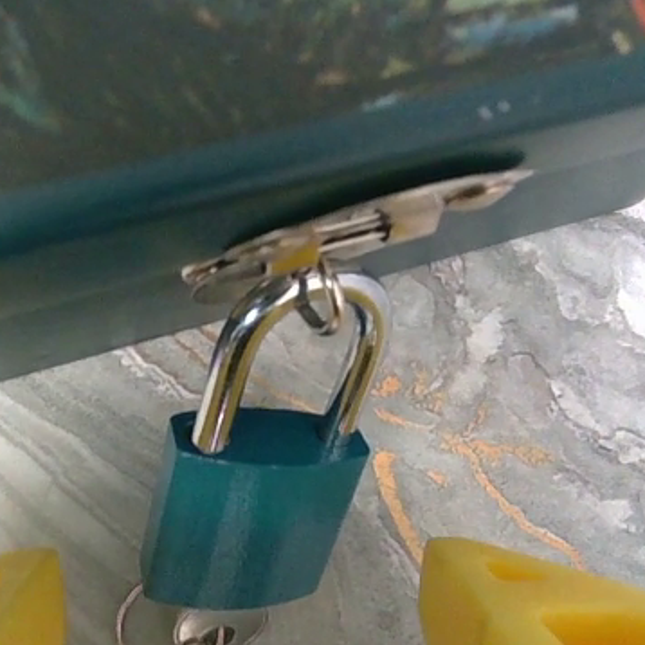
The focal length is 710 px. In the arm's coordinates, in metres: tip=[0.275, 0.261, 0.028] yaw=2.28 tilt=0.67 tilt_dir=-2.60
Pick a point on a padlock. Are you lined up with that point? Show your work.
Padlock: at (258, 481)
Spot straight below the gripper: (242, 577)
Gap right in the picture ≈ 0.000 m
Gap up in the picture ≈ 0.013 m
Picture right, in the arm's axes = (cos(yaw), sin(yaw)) = (cos(2.28), sin(2.28)) = (-0.651, 0.759)
Picture up, in the arm's axes = (-sin(yaw), cos(yaw)) = (-0.759, -0.651)
Move = gap right * picture right + gap up * picture up = 0.000 * (-0.651, 0.759) + 0.013 * (-0.759, -0.651) = (-0.010, -0.008) m
New position = tip + move = (0.275, 0.261) + (-0.010, -0.008) = (0.265, 0.253) m
Distance to move = sqrt((-0.010)^2 + (-0.008)^2) = 0.013 m
Lined up (within 0.02 m)? 0.013 < 0.02, so yes
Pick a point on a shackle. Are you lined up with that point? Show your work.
Shackle: at (278, 296)
Spot straight below the gripper: (242, 577)
Gap right in the picture ≈ 0.001 m
Gap up in the picture ≈ 0.032 m
Picture right, in the arm's axes = (cos(yaw), sin(yaw)) = (cos(2.28), sin(2.28)) = (-0.651, 0.759)
Picture up, in the arm's axes = (-sin(yaw), cos(yaw)) = (-0.759, -0.651)
Move = gap right * picture right + gap up * picture up = 0.001 * (-0.651, 0.759) + 0.032 * (-0.759, -0.651) = (-0.025, -0.020) m
New position = tip + move = (0.275, 0.261) + (-0.025, -0.020) = (0.250, 0.241) m
Distance to move = sqrt((-0.025)^2 + (-0.020)^2) = 0.032 m
Lined up (within 0.02 m)? 0.032 >= 0.02, so no
